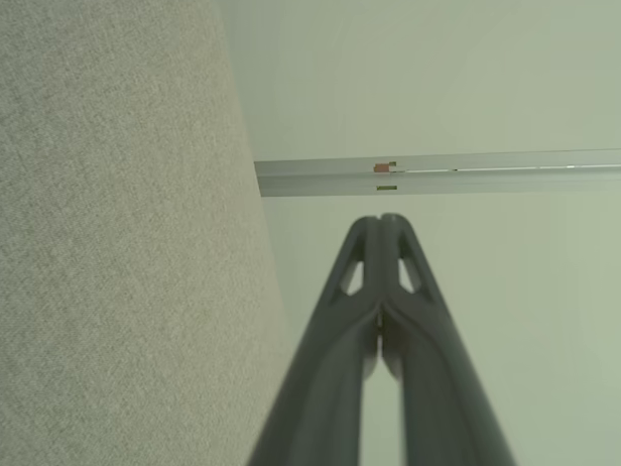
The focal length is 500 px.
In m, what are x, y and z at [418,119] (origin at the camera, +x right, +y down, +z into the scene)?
(0.172, -0.178, 0.743)

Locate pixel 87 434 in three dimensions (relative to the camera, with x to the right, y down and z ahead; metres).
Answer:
(-0.103, 0.093, 0.241)

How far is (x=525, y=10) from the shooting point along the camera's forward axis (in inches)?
24.15

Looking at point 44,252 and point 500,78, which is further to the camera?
point 500,78

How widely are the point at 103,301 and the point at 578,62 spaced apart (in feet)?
2.209

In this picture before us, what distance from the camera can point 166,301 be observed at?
0.304 meters

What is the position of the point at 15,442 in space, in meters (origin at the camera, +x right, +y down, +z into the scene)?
(-0.114, 0.081, 0.203)

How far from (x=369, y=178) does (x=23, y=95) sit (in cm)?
65.7

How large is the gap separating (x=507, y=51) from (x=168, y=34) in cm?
51.9

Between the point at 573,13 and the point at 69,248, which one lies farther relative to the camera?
the point at 573,13

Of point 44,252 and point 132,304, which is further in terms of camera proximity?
point 132,304

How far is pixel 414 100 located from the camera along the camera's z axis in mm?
726

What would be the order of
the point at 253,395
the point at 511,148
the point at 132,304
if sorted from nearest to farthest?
the point at 132,304 < the point at 253,395 < the point at 511,148

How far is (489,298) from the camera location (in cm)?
92.8

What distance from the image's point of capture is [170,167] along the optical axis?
1.025ft

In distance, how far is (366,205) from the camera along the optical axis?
0.852 metres

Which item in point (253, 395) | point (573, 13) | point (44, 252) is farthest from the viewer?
point (573, 13)

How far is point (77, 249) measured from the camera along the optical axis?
0.231 m

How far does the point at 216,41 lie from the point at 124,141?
0.166 meters

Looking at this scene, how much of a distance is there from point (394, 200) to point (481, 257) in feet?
0.665

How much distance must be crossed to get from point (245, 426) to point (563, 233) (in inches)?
25.80

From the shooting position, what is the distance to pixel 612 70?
63.4cm

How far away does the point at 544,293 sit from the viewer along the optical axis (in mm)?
900
